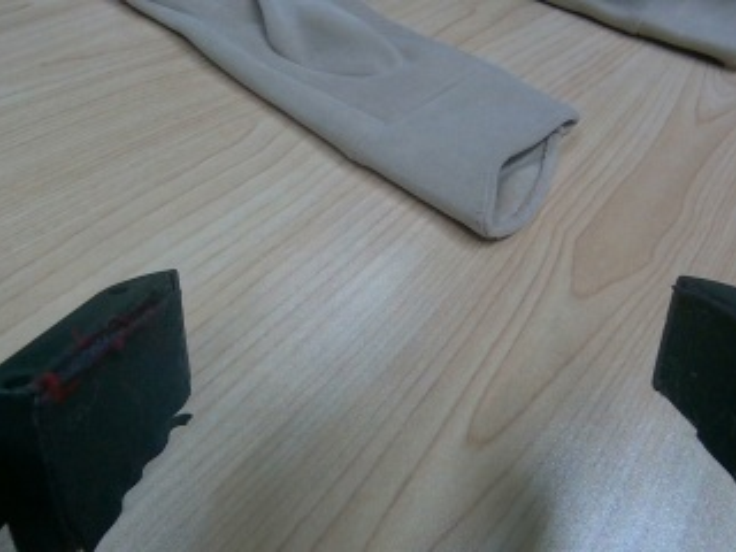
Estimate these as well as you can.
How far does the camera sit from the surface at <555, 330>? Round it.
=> around 14 centimetres
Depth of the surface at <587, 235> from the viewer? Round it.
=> around 17 centimetres
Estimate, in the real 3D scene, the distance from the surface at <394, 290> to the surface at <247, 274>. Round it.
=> around 4 centimetres
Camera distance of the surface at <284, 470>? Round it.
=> around 11 centimetres
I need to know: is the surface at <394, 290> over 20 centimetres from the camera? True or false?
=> false
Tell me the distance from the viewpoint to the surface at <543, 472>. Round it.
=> around 11 centimetres
